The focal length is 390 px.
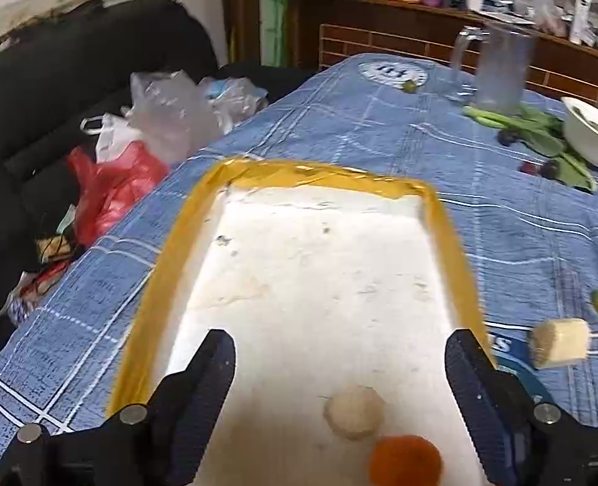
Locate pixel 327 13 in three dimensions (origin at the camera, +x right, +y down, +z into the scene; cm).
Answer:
(7.9, -78.6, 115.9)

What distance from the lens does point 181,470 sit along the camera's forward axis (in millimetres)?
71

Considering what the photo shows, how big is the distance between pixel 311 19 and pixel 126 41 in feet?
2.104

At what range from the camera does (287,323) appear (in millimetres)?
250

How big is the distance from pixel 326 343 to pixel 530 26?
1188 mm

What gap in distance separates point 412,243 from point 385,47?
3.495 feet

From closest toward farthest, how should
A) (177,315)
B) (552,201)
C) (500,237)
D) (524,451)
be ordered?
(524,451), (177,315), (500,237), (552,201)

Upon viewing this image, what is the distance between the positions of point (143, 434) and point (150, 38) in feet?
4.023

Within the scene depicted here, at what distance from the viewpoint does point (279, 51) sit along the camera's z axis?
1496mm

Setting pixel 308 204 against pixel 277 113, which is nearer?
pixel 308 204

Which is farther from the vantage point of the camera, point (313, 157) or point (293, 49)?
point (293, 49)

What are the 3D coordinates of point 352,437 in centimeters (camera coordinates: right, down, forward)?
(2.7, 10.5, 18.9)

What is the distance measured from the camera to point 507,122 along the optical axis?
477 millimetres

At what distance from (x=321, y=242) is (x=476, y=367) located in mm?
224

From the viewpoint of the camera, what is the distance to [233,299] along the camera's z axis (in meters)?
0.264

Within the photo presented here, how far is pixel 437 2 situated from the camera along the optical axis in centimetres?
99.0

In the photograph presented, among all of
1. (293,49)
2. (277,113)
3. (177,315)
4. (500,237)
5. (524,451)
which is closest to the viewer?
(524,451)

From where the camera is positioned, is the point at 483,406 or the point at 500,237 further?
the point at 500,237

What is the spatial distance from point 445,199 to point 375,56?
48.9 centimetres

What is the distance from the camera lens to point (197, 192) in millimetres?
279

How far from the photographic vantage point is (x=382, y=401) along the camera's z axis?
0.207 metres

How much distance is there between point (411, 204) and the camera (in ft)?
1.069

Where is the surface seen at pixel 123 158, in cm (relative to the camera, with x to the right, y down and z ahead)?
(-34.5, -16.0, 68.5)
